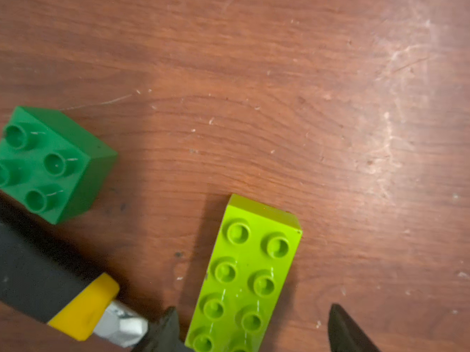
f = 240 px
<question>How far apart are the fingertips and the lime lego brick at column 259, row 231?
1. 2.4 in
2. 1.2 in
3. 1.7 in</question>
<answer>2</answer>
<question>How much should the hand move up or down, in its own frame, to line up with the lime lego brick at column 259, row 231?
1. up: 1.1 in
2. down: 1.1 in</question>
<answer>1</answer>
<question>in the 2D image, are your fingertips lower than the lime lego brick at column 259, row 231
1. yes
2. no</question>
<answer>1</answer>
